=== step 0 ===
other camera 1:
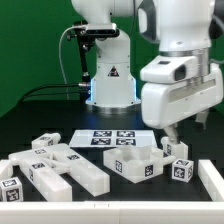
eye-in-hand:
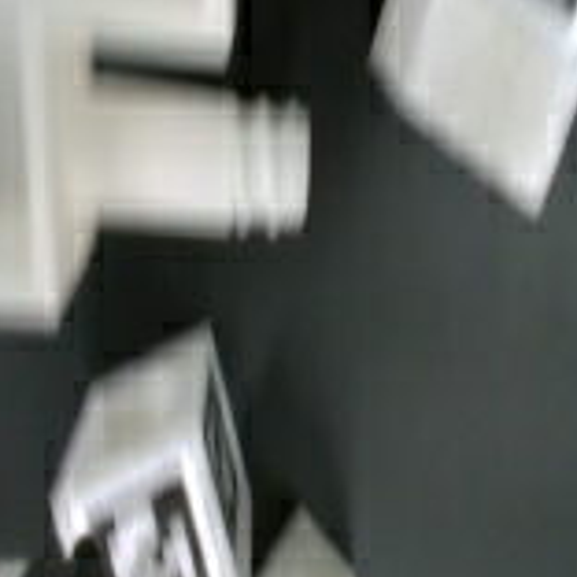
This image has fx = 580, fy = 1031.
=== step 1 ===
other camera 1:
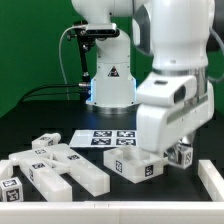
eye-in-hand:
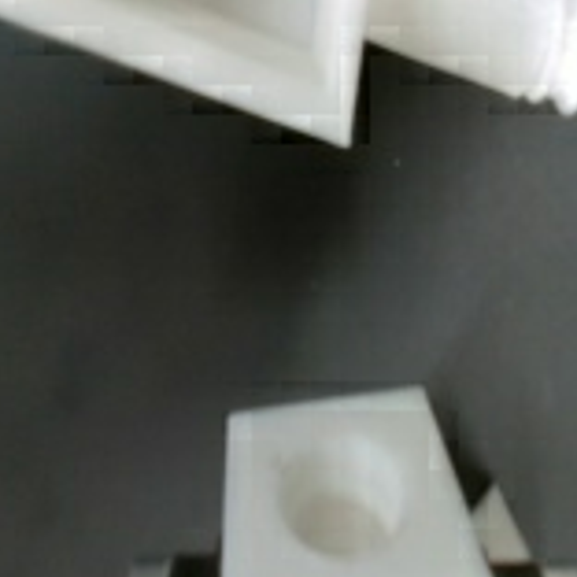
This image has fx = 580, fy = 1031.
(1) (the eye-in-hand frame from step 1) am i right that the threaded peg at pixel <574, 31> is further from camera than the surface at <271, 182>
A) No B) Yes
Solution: A) No
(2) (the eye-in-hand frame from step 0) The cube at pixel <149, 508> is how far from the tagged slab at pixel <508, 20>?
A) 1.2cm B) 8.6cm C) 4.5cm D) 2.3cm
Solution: B) 8.6cm
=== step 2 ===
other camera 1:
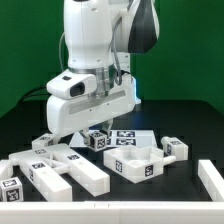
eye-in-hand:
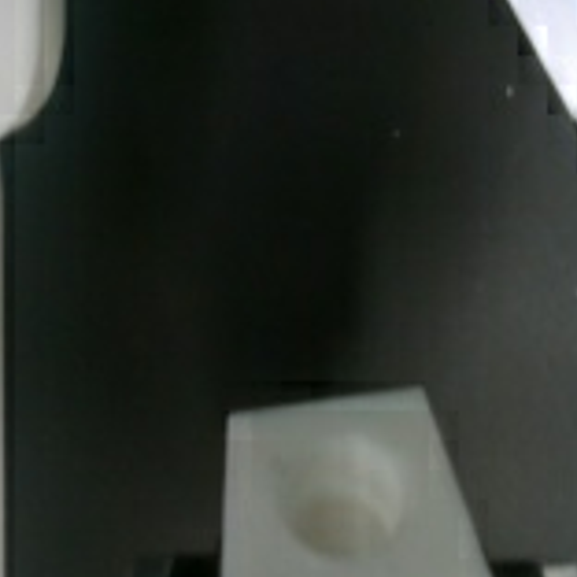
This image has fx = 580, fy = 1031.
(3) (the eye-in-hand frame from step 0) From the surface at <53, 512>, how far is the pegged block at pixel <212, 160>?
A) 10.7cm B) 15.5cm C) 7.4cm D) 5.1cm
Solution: C) 7.4cm
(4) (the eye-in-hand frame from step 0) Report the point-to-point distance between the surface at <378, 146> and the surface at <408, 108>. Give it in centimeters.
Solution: 0.8cm
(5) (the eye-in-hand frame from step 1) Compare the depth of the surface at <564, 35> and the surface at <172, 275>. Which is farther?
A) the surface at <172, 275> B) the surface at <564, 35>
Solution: A) the surface at <172, 275>
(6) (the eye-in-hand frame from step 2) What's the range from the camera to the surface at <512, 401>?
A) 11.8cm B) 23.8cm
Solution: A) 11.8cm
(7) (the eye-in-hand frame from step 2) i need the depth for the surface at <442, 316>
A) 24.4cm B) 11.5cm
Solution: B) 11.5cm
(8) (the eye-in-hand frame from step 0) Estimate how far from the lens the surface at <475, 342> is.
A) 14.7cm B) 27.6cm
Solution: A) 14.7cm
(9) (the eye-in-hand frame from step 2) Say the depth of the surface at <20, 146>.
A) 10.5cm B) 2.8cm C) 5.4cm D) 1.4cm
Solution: A) 10.5cm
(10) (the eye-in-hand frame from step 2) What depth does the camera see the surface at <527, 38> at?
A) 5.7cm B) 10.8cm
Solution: B) 10.8cm
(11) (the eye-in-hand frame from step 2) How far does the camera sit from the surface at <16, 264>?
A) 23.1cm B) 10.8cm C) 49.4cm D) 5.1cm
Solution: B) 10.8cm
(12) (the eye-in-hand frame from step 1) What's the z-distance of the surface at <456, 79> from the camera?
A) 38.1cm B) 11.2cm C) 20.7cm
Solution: B) 11.2cm
